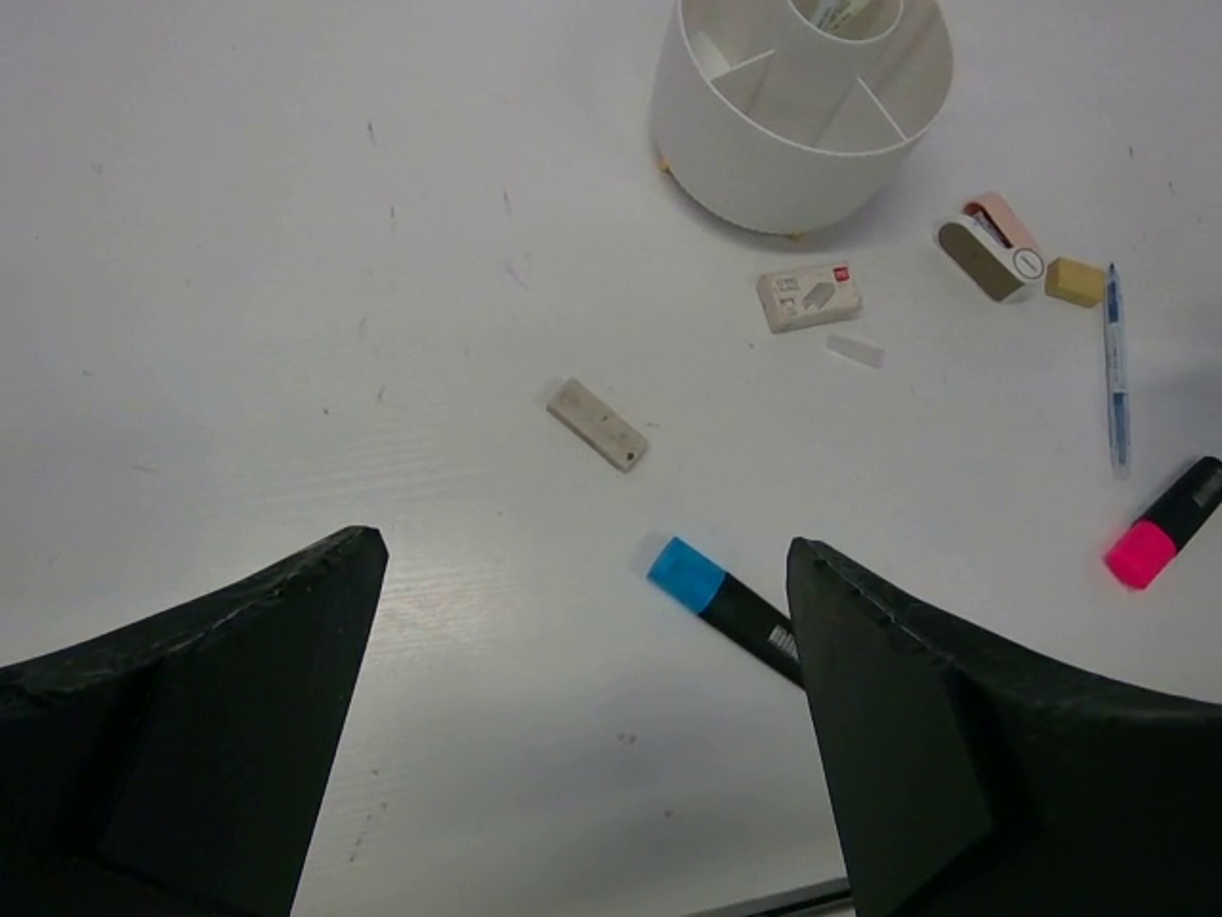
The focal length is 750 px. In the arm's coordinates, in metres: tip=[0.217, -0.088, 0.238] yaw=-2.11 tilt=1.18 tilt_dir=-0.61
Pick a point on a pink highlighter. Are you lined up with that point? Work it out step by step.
Pink highlighter: at (1156, 539)
Where the gripper would land if lowered vertically: (516, 631)
Gap right in the image: about 0.359 m
Gap up in the image: about 0.057 m
Image right, in the arm's axes = (cos(yaw), sin(yaw)) = (cos(-2.11), sin(-2.11)) = (-0.513, -0.858)
Image up, in the arm's axes = (-sin(yaw), cos(yaw)) = (0.858, -0.513)
Move = gap right * image right + gap up * image up = 0.359 * (-0.513, -0.858) + 0.057 * (0.858, -0.513) = (-0.135, -0.337) m
Goal = tip + move = (0.217, -0.088) + (-0.135, -0.337) = (0.082, -0.425) m
Distance to move = sqrt((-0.135)^2 + (-0.337)^2) = 0.363 m
Lined up (within 0.02 m)? 0.363 >= 0.02, so no
